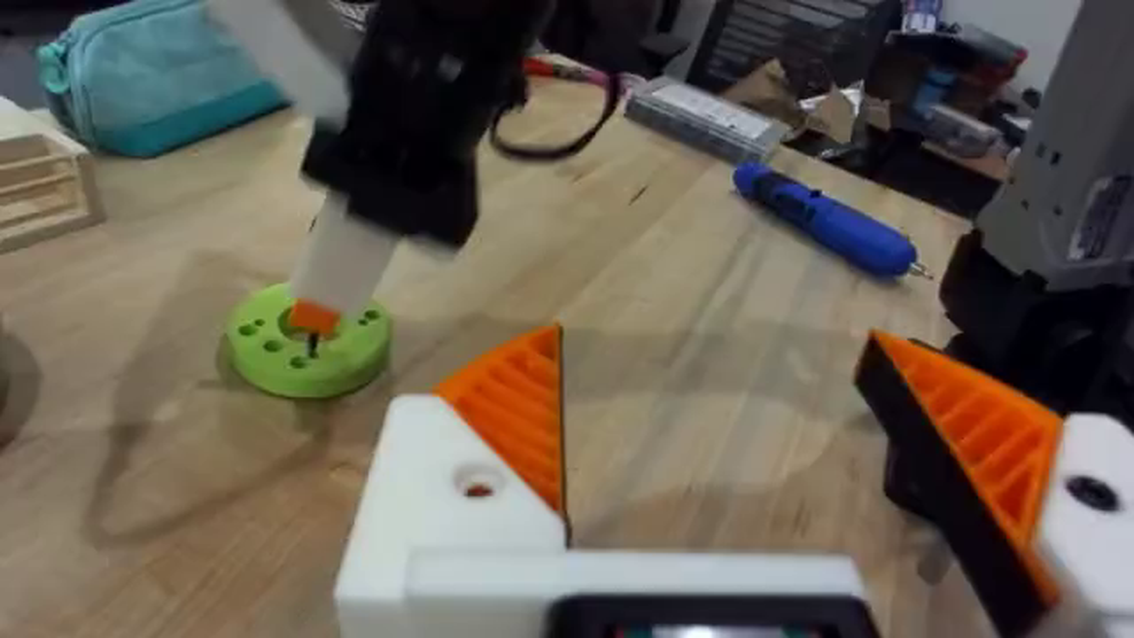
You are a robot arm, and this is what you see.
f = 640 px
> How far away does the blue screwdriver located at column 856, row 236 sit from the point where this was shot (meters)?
about 0.637 m
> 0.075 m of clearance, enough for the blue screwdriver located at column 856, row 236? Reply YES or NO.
YES
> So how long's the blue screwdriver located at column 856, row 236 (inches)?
about 9.2 in
